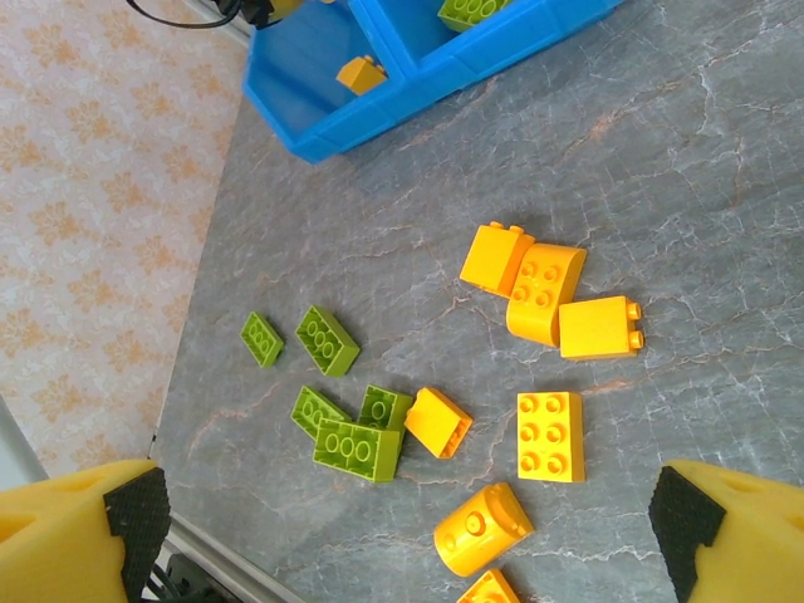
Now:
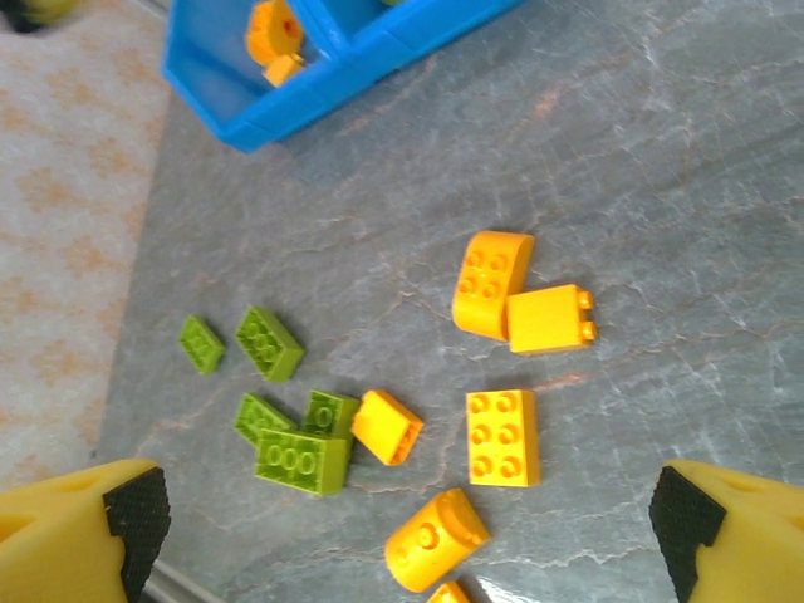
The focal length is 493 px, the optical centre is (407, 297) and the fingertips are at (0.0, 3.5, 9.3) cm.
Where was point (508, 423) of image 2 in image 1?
[556, 422]
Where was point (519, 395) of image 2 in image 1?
[567, 397]
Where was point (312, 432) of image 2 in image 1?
[367, 424]
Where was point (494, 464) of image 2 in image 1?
[541, 460]
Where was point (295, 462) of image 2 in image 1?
[352, 450]
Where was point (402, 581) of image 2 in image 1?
[450, 565]
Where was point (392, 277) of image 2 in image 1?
[447, 283]
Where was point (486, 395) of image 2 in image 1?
[536, 395]
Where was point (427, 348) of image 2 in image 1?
[479, 351]
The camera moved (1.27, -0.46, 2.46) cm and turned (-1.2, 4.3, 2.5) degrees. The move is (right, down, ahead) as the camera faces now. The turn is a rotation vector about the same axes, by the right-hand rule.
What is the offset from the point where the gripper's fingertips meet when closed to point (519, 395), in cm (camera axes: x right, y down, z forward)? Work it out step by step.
Same point in image 1: (567, 397)
Lens distortion: small
Corrected for the turn = (567, 397) rotated by (1.2, -4.3, -2.5) degrees = (530, 378)
Parallax in y = 378 − 395 = -17 px
Pixels from centre = 378 − 297 = 81 px
Depth = (focal length × move down − pixels from centre × move ahead) / parallax = (493 × (-0.46) − 81 × 2.46) / (-17) = (-226.78 − 199.26) / (-17) = -426.04 / (-17) = 25.1 cm
Right of the camera = (x − centre x) × depth / focal length = (519 − 407) × 25.1 / 493 = 5.7 cm
Down from the camera = (y − centre y) × depth / focal length = (395 − 297) × 25.1 / 493 = 5.0 cm
Offset = (right, down, depth) − fingertips = (5.7, 5.0, 25.1) − (0.0, 3.5, 9.3) = (5.7, 1.5, 15.8) cm
If I closed now, would that point be between the fingertips? no
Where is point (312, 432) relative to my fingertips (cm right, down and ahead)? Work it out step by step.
Same point in image 1: (367, 424)
Lens distortion: small
Corrected for the turn = (367, 424) rotated by (1.2, -4.3, -2.5) degrees = (335, 417)
Parallax in x = 335 − 312 = 23 px
Pixels from centre = 335 − 407 = -72 px
Depth = (focal length × move right − pixels from centre × move ahead) / parallax = (493 × 1.27 − (-72) × 2.46) / 23 = (626.11 − (-177.12)) / 23 = 803.23 / 23 = 34.9 cm
Right of the camera = (x − centre x) × depth / focal length = (312 − 407) × 34.9 / 493 = -6.7 cm
Down from the camera = (y − centre y) × depth / focal length = (432 − 297) × 34.9 / 493 = 9.6 cm
Offset = (right, down, depth) − fingertips = (-6.7, 9.6, 34.9) − (0.0, 3.5, 9.3) = (-6.7, 6.1, 25.6) cm
If I closed now, would that point be between the fingertips? no
